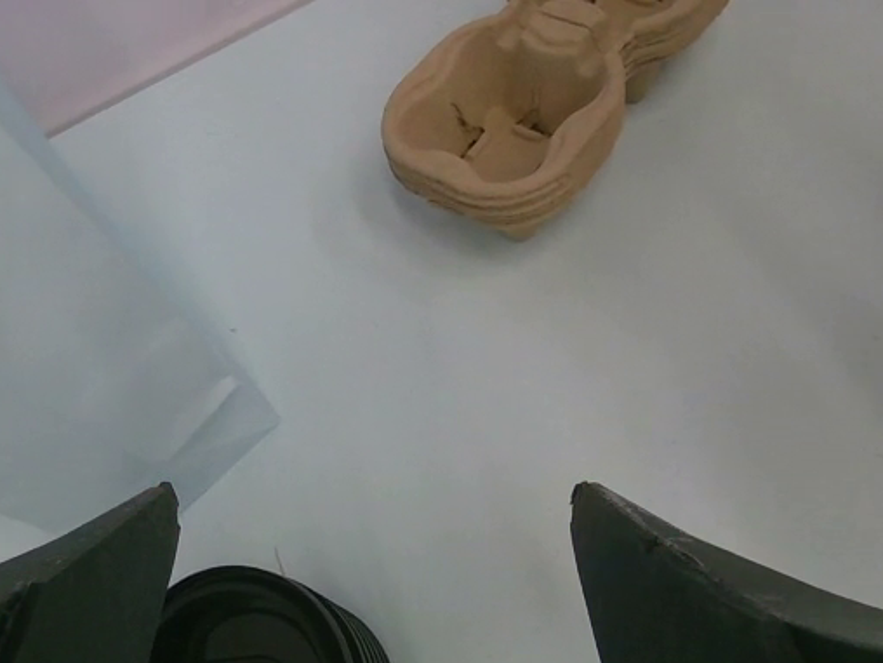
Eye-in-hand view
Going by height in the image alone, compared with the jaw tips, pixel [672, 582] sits lower.
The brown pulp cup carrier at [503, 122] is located 291 mm from the end effector's fingertips.
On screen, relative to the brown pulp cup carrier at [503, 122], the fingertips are lower.
